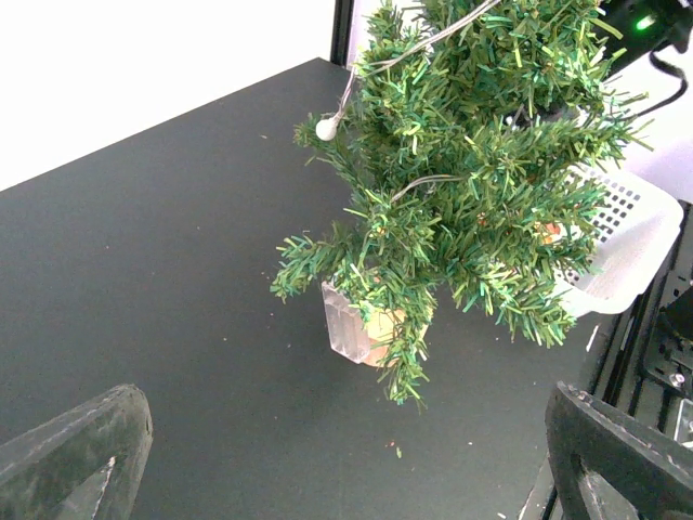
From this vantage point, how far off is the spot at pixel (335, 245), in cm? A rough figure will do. Close to 30 cm.
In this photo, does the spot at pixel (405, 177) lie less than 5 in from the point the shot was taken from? No
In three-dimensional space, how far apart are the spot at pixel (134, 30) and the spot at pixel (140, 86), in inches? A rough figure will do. Best guess: 3 in.
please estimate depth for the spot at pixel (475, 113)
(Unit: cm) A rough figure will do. It's 24 cm away.
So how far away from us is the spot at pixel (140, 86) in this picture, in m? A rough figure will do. I'd estimate 0.63 m.
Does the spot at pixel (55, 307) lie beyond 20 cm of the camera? Yes
